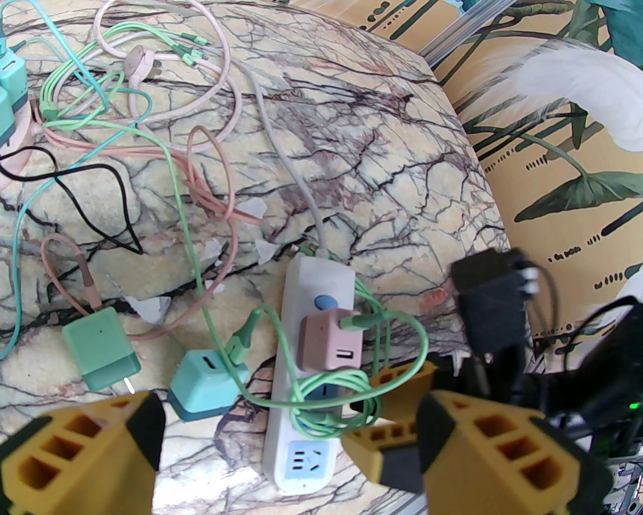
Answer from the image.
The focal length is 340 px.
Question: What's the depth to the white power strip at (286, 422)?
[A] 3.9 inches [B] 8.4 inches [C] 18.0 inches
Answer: B

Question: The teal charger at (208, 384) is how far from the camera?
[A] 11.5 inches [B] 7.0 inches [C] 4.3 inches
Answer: B

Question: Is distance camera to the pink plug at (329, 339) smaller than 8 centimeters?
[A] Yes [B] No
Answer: B

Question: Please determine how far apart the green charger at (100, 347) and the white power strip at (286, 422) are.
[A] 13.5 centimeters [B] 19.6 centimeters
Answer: A

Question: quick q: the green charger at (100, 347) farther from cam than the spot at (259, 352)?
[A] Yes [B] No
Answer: B

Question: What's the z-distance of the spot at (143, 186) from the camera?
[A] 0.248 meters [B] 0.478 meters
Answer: A

